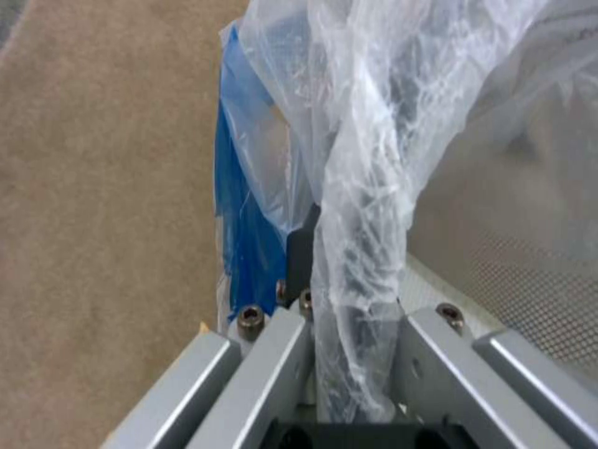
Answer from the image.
depth from camera for the spot at pixel [39, 83]
(in millimeters) Roughly is fine. Digits only.
430

Quick one: depth of the spot at pixel [170, 287] in millimeters? Roughly is fine. Digits only.
458

Could you work out the distance between the spot at pixel [145, 222] and the spot at pixel [206, 93] in millimeters? Roughly is fine. Digits only.
180

How far is the spot at pixel [39, 375] from me, looking through this camera in millimeters? Roughly is fine. Digits only.
402

What's the depth to the spot at pixel [137, 297] in millimeters? Roughly is fine. Digits only.
445

